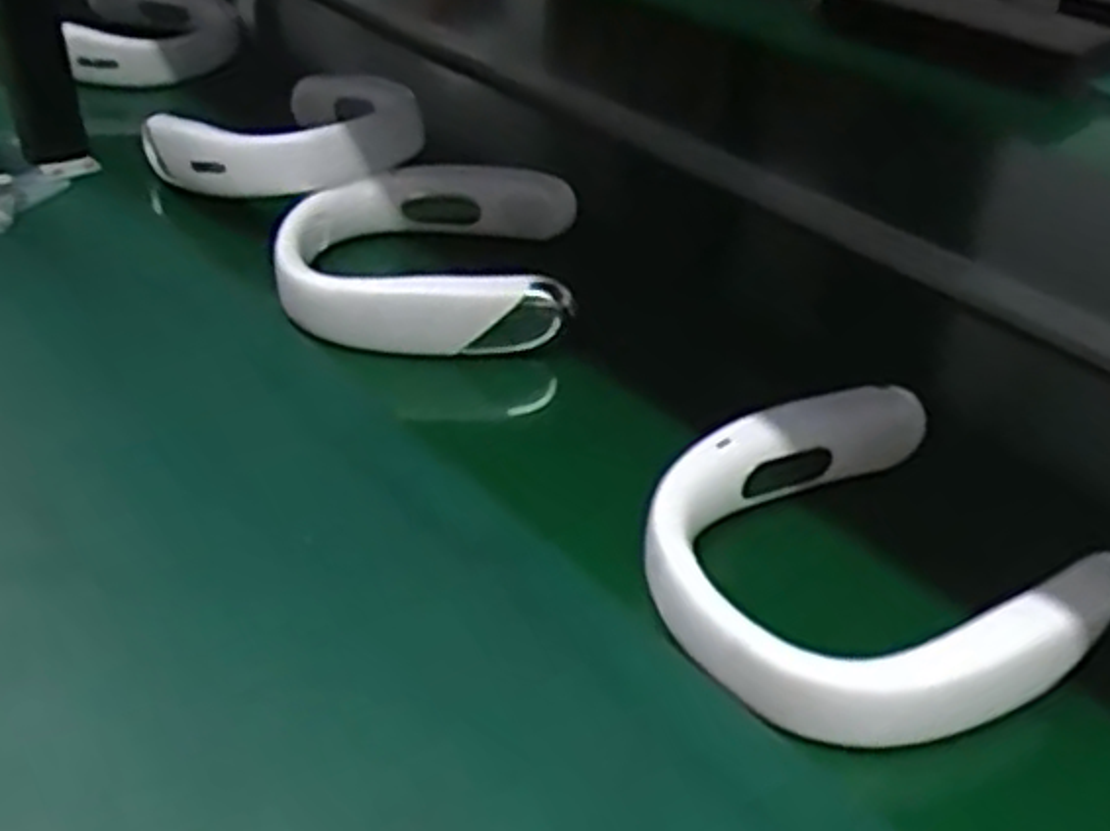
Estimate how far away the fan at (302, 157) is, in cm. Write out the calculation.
Endpoints: (153, 172), (419, 106)
Physical size: about 20.8 cm
Apparent size = sqrt((419 - 153)^2 + (172 - 106)^2) = 274 px
Focal length: about 1160 px
Distance = focal length * physical size / apparent size = 1160 * 20.8 / 274 = 88.1 cm
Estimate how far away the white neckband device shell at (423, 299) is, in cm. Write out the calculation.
Endpoints: (276, 284), (570, 294)
Physical size: about 19.9 cm
Apparent size = sqrt((570 - 276)^2 + (294 - 284)^2) = 294 px
Distance = focal length * physical size / apparent size = 1160 * 19.9 / 294 = 78.5 cm
